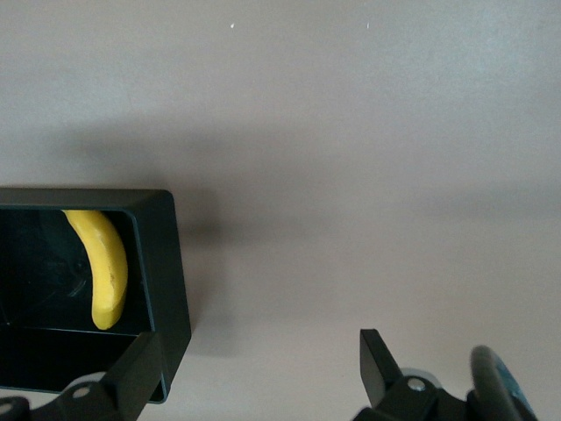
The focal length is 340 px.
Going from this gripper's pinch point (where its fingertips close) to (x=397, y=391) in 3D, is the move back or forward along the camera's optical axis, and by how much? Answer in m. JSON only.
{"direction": "back", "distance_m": 0.062}

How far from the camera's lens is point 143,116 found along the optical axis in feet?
1.261

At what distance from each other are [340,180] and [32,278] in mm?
448

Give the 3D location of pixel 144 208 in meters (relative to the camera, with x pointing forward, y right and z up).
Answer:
(0.337, -0.138, 0.004)

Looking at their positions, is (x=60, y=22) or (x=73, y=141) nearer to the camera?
(x=60, y=22)

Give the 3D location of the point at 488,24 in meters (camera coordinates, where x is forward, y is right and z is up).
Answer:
(0.314, 0.192, 0.174)

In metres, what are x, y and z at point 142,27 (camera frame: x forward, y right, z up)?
(0.355, -0.148, 0.194)

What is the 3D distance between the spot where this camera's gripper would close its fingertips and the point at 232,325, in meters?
0.322

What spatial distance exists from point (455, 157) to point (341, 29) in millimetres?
176

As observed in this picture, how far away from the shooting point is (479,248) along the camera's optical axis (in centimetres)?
38.3

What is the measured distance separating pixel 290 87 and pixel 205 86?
0.092 m

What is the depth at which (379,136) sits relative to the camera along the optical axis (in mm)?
358

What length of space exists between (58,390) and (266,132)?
38.5 centimetres

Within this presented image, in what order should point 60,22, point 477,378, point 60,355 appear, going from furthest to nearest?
point 60,355 > point 60,22 > point 477,378

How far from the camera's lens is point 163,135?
38.9 centimetres

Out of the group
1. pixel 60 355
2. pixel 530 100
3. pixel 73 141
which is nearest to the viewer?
pixel 530 100

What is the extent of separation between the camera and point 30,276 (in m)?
0.475

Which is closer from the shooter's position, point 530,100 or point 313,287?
point 530,100

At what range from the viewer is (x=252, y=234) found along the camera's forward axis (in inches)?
16.35

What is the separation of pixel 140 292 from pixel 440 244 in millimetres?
390

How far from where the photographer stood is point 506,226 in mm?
371

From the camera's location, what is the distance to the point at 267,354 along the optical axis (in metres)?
0.473

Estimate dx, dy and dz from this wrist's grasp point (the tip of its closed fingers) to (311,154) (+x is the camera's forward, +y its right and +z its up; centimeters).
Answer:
(21.0, 4.3, 12.3)

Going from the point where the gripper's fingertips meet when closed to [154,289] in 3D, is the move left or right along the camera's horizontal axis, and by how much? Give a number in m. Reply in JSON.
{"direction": "left", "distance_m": 0.124}

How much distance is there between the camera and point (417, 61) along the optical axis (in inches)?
13.03

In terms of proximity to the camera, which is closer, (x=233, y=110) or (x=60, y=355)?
(x=233, y=110)

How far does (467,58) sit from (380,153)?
120 millimetres
